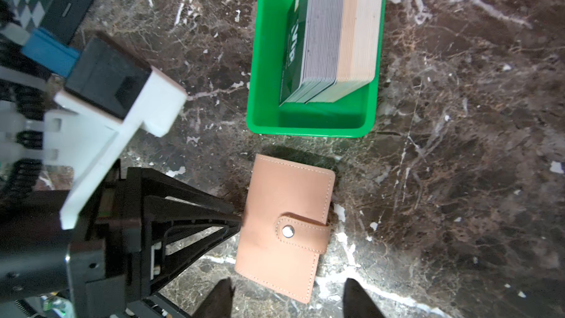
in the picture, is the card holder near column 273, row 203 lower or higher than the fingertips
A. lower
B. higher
B
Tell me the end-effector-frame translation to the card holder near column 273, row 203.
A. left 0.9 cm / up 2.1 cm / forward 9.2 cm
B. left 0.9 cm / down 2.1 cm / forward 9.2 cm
B
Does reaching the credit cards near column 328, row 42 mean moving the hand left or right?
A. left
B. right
B
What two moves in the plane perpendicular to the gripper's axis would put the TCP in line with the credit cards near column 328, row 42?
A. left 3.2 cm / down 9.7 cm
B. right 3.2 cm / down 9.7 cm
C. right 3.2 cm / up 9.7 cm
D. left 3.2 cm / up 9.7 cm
C
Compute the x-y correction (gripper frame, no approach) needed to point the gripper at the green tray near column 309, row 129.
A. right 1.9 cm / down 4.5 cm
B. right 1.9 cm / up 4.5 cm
B
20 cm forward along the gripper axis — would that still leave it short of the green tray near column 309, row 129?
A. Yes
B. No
B
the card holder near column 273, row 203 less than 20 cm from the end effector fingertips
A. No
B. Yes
B
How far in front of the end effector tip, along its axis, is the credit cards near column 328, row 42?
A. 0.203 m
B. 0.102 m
B
